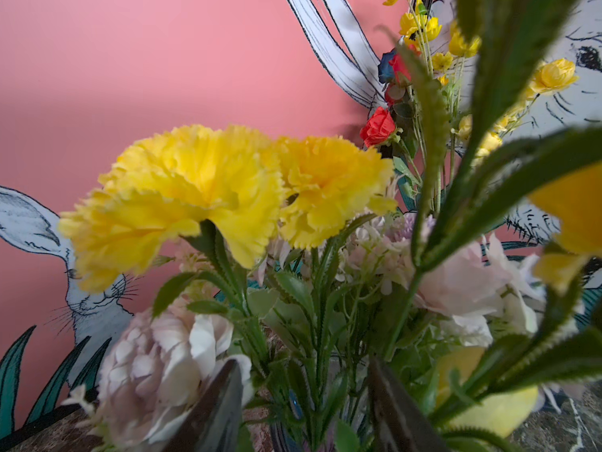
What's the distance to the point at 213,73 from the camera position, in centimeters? 36.3 centimeters
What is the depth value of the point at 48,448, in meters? 0.322 meters
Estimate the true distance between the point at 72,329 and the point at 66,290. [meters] 0.055 meters
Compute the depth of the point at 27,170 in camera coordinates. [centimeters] 26.9 centimeters
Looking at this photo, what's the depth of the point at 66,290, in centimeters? 33.4 centimeters
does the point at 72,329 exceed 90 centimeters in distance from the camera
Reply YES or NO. NO
